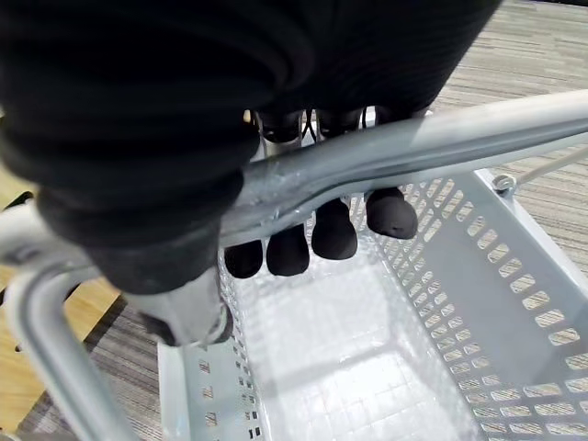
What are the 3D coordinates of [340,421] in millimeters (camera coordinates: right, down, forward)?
(57, 203, 294)

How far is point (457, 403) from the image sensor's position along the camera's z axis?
290 millimetres

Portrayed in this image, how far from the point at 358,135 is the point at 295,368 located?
311mm

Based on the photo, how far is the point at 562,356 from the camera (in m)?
0.178

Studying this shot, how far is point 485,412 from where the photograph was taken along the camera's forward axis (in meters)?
0.267

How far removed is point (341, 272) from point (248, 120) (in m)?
0.349

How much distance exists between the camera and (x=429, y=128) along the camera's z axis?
3.17 inches

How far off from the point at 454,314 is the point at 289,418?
8.04 inches

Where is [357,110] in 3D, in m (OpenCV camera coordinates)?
(0.022, -0.038, 0.086)

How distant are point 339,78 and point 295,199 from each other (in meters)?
0.035

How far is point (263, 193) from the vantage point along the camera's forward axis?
82 mm

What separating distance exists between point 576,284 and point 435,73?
0.583 ft

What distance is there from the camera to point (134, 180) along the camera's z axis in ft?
0.162

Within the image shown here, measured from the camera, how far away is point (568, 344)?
172mm

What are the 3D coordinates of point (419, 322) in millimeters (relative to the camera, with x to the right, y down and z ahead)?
(163, 113, 340)

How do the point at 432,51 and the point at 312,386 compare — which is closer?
the point at 432,51

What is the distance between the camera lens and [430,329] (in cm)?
32.4

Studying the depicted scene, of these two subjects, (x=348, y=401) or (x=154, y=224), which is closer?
(x=154, y=224)

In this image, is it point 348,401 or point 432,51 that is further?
point 348,401

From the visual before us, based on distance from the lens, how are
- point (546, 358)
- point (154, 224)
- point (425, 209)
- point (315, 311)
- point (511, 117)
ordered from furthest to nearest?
point (315, 311) → point (425, 209) → point (546, 358) → point (511, 117) → point (154, 224)

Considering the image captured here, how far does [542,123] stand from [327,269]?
32.3cm

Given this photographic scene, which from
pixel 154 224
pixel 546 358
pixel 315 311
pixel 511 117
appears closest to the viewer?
pixel 154 224

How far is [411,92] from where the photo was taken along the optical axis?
76 millimetres
